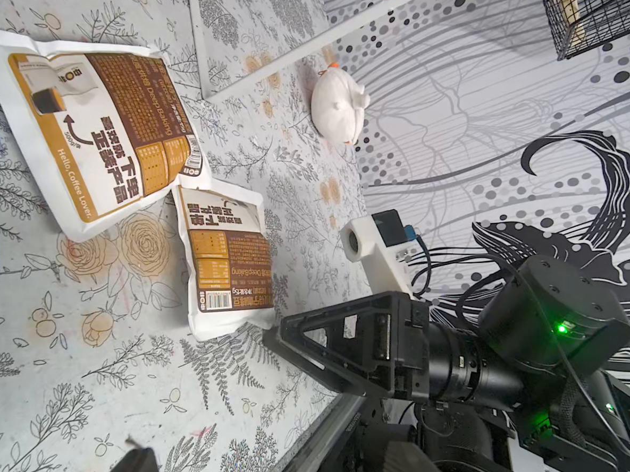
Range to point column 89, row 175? Point column 89, row 175 lies at roughly 17.2 cm from the camera.
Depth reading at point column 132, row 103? The estimated depth of point column 132, row 103 from the camera is 19.7 cm.
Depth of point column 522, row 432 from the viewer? Point column 522, row 432 has a depth from the camera of 29.7 cm.
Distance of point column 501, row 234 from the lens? The scene depth at point column 501, row 234 is 66.3 cm.
